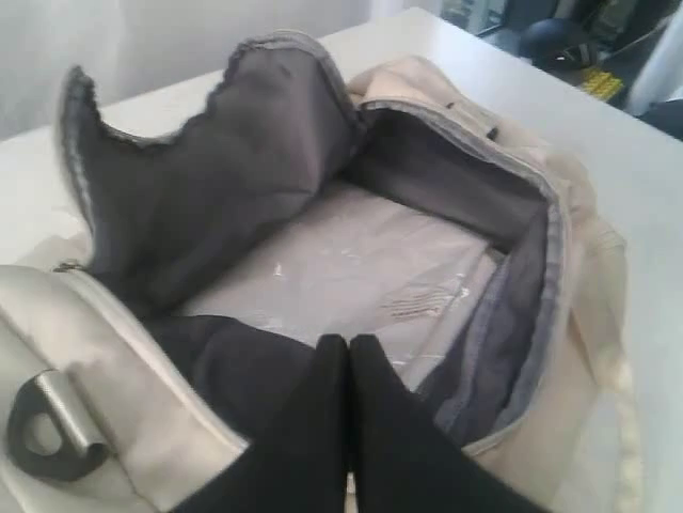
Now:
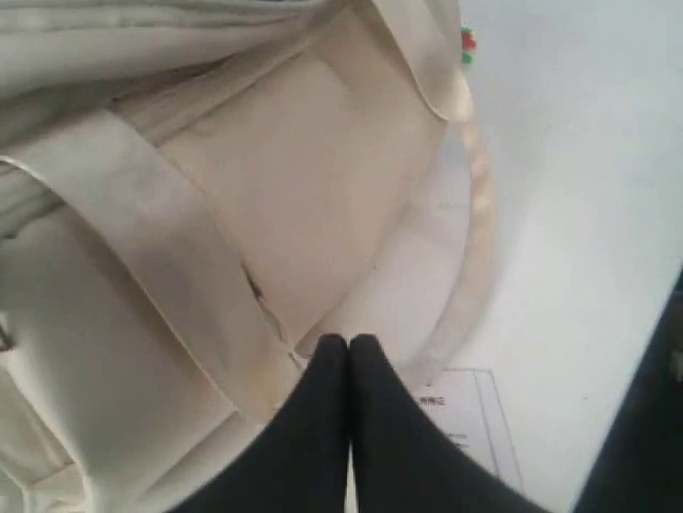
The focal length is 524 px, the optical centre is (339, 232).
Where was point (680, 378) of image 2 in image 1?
out of view
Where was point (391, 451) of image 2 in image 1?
on the gripper
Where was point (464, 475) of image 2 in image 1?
on the gripper
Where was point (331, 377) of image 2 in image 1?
on the gripper
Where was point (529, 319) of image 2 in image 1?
out of view
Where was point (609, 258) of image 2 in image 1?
out of view
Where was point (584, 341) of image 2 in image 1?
out of view
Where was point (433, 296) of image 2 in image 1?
out of view
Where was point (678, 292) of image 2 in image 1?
out of view
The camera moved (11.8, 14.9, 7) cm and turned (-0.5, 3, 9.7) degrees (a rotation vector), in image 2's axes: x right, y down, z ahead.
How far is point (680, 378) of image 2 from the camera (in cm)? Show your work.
Same point in image 1: out of view, so can't triangulate
Estimated depth ≈ 25.2 cm
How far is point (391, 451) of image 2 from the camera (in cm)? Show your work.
Same point in image 1: it moves with the camera, so can't triangulate
Estimated depth ≈ 7.3 cm
